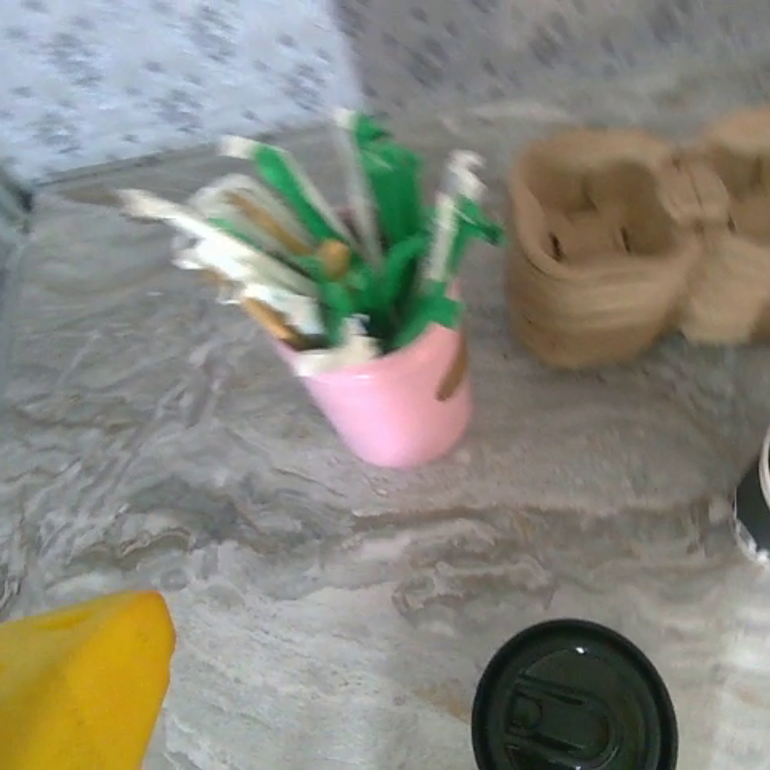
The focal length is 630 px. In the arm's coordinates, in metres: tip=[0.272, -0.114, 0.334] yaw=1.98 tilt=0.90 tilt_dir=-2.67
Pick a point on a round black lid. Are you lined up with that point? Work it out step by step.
Round black lid: at (570, 697)
Spot straight below the gripper: (519, 666)
Offset right in the picture ≈ 0.022 m
Offset up in the picture ≈ -0.012 m
Picture right, in the arm's axes = (cos(yaw), sin(yaw)) = (cos(1.98), sin(1.98)) = (-0.398, 0.917)
Picture up, in the arm's axes = (-sin(yaw), cos(yaw)) = (-0.917, -0.398)
Move = offset right × picture right + offset up × picture up = 0.022 × (-0.398, 0.917) + (-0.012) × (-0.917, -0.398) = (0.002, 0.025) m
New position = tip + move = (0.272, -0.114) + (0.002, 0.025) = (0.274, -0.089) m
Distance to move = √(0.002² + 0.025²) = 0.025 m
Lined up (within 0.02 m)? 0.025 ≥ 0.02, so no
